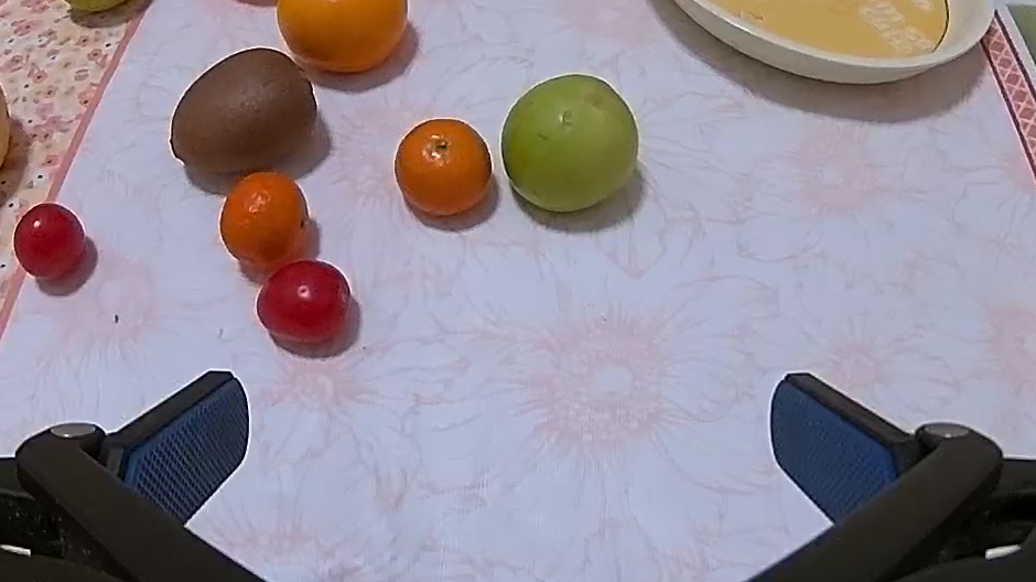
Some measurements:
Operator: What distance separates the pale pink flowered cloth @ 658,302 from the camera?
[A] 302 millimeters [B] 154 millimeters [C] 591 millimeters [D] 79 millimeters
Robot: [A] 302 millimeters
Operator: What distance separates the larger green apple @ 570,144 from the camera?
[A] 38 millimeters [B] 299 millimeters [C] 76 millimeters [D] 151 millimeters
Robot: [B] 299 millimeters
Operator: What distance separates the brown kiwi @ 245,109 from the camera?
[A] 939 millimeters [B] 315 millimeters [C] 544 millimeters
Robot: [B] 315 millimeters
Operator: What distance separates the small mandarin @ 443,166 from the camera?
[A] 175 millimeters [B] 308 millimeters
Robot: [B] 308 millimeters
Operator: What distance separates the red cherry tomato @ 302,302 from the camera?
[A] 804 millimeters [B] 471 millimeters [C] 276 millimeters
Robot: [C] 276 millimeters
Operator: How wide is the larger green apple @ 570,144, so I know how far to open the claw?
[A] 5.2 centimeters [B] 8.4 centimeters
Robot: [A] 5.2 centimeters
